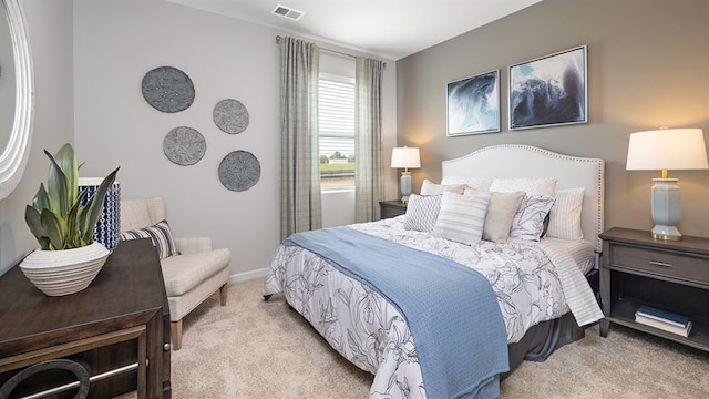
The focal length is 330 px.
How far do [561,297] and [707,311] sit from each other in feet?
3.85

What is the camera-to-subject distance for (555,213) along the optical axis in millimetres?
2662

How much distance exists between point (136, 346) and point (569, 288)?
2.34m

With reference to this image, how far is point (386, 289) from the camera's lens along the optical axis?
1587 mm

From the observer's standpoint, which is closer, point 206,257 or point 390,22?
point 206,257

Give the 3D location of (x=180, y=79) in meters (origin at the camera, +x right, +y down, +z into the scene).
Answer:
(-1.63, -1.13, 3.10)

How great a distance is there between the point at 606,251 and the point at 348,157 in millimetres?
2859

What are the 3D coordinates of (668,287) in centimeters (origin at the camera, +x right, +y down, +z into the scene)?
(231, 65, 243)

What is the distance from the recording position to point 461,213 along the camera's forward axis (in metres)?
2.45

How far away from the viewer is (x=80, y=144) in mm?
2721

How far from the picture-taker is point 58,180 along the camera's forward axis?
1025mm

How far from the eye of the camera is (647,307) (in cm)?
231

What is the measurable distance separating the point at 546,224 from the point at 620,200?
0.61 metres

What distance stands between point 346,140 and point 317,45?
3.76 feet

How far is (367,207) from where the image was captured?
4.36 m

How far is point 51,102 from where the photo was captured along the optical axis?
198cm

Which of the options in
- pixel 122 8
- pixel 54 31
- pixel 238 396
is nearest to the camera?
pixel 238 396

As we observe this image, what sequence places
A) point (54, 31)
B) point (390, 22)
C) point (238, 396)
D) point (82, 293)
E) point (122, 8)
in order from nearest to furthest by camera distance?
point (82, 293)
point (238, 396)
point (54, 31)
point (122, 8)
point (390, 22)

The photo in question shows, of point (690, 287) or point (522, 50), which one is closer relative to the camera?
point (690, 287)

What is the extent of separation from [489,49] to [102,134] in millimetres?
3771

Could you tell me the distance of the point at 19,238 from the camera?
1336mm

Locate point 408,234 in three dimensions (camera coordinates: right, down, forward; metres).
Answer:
(0.44, 0.28, 2.68)

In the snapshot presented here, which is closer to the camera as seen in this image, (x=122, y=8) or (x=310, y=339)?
(x=310, y=339)
